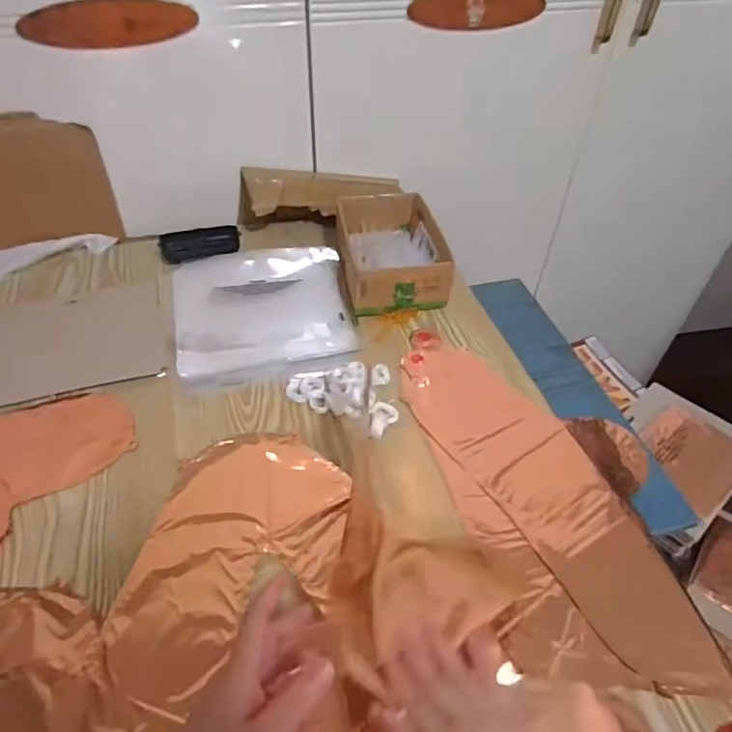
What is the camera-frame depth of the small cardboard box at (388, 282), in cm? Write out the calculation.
Opposite edges: (393, 193), (393, 312)
Actual size across the line of sight ≈ 15.9 cm
Size in the image = 312 − 193 = 119 px
Focal length ≈ 540 px
Distance from the camera = focal length × actual size / size in the image = 540 × 15.9 / 119 = 72.2 cm
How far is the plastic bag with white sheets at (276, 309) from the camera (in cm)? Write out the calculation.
Opposite edges: (174, 325), (354, 325)
Actual size across the line of sight ≈ 22.8 cm
Size in the image = 354 − 174 = 180 px
Distance from the camera = focal length × actual size / size in the image = 540 × 22.8 / 180 = 68.4 cm
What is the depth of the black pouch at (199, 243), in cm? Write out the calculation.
Opposite edges: (160, 250), (239, 238)
Actual size across the line of sight ≈ 11.2 cm
Size in the image = √((239 − 160)² + (250 − 238)²) = 80 px
Distance from the camera = focal length × actual size / size in the image = 540 × 11.2 / 80 = 75.6 cm
